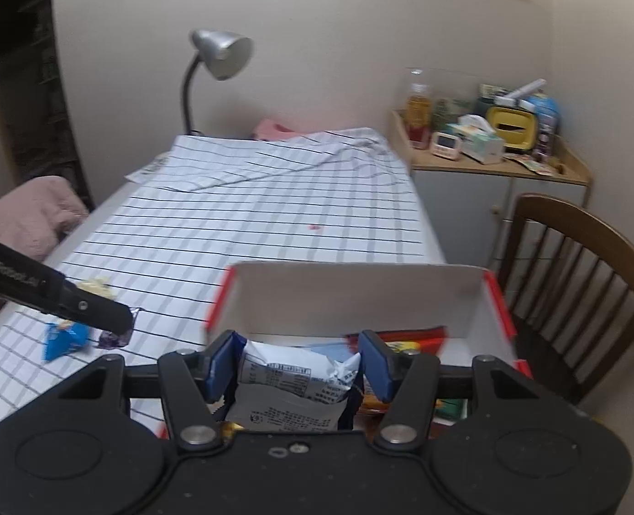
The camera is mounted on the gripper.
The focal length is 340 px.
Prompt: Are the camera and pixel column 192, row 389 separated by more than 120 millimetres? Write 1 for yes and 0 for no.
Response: 0

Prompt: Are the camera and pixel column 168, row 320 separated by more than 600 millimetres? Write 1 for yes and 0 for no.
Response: 0

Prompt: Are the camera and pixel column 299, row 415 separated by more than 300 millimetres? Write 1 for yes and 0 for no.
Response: 0

